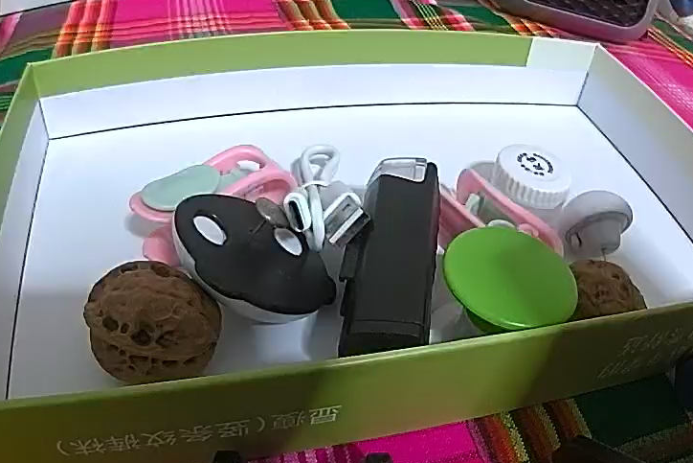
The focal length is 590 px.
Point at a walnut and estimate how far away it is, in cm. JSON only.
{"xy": [155, 325], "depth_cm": 12.7}
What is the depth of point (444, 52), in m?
0.214
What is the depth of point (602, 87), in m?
0.226
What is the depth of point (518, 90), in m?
0.233
